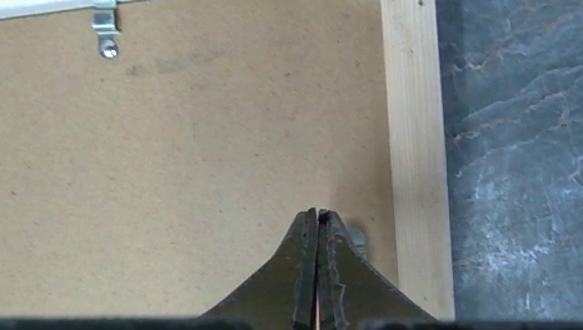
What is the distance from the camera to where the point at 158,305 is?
185 mm

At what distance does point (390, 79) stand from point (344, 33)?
0.066ft

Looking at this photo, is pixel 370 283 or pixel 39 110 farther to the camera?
pixel 39 110

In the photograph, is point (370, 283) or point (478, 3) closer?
point (370, 283)

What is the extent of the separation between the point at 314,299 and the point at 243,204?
88mm

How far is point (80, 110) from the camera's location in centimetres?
18.5

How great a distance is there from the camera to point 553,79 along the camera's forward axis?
0.512 feet

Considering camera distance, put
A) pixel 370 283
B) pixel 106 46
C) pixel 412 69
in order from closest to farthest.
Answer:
pixel 370 283 → pixel 412 69 → pixel 106 46

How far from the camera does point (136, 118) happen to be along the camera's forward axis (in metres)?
0.18

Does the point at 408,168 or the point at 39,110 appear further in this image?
the point at 39,110

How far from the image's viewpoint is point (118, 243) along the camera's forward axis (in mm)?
186

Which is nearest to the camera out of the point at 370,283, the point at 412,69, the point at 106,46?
the point at 370,283

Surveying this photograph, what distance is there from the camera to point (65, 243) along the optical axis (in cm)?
19.1

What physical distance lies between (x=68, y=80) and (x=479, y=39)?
0.441ft

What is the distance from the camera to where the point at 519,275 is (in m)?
0.16

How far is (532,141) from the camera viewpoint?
15.9 cm

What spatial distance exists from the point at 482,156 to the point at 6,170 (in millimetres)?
161

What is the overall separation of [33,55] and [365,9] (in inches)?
4.46

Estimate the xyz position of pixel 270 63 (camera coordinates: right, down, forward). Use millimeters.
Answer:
(-6, -32, 169)

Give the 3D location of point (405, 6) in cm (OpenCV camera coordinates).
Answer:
(3.3, -4.6, 15.4)

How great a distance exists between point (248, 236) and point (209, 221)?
0.01 meters

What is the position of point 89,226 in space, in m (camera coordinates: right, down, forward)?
(-0.068, 0.021, 0.188)

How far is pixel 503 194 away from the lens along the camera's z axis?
163mm
